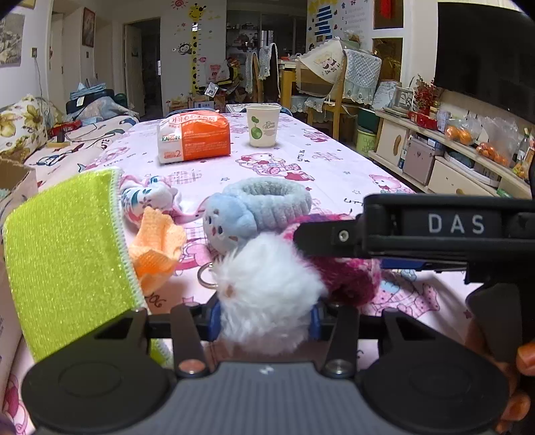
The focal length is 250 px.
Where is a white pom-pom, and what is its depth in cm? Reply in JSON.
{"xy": [268, 289], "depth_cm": 10.7}
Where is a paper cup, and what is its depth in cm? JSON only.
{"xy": [262, 116], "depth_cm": 39.3}
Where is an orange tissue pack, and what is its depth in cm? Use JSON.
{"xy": [196, 135], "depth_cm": 34.0}
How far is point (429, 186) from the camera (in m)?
1.081
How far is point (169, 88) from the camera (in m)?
2.817
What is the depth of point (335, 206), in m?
0.259
